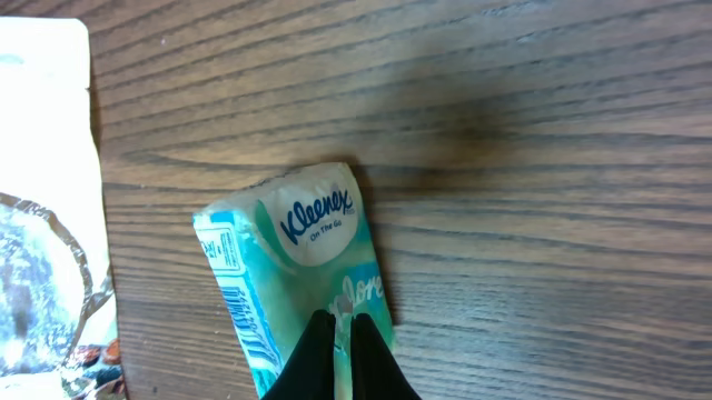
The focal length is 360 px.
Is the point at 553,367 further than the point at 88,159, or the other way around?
the point at 88,159

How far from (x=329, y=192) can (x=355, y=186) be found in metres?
0.017

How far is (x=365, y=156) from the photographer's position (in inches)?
5.07

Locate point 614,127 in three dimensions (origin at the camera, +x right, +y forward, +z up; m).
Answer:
(0.078, 0.106, 0.021)

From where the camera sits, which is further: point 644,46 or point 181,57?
point 181,57

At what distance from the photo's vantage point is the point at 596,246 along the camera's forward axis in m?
0.116

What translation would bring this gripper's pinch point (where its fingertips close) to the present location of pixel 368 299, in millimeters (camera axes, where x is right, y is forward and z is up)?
(6, 32, -1)

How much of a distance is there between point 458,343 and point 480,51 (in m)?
0.105

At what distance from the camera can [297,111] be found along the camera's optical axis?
131 mm

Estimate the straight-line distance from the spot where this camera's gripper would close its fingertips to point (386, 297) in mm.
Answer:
48

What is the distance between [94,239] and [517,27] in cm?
19.7

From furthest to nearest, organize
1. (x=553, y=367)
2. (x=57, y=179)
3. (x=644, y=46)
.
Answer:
(x=57, y=179) → (x=553, y=367) → (x=644, y=46)

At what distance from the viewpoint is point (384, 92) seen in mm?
121

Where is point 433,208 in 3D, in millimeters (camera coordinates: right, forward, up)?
(28, 127, -4)

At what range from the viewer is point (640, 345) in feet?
0.395

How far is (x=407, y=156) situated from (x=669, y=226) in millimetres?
83

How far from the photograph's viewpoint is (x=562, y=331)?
0.126 metres

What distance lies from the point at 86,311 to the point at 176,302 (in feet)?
0.162

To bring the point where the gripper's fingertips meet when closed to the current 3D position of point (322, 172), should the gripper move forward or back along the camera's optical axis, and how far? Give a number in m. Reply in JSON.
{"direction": "forward", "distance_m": 0.021}

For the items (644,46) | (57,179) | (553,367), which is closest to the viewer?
(644,46)

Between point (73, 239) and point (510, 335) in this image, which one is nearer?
point (510, 335)

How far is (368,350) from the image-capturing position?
2.79 inches

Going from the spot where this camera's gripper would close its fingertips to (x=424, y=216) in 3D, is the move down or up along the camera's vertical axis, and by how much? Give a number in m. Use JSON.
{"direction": "up", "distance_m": 0.029}

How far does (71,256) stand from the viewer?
0.170 metres

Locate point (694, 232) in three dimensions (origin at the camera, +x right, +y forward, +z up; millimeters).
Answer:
(103, 108, -10)

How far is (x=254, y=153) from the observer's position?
5.52 inches

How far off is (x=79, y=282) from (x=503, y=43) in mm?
210
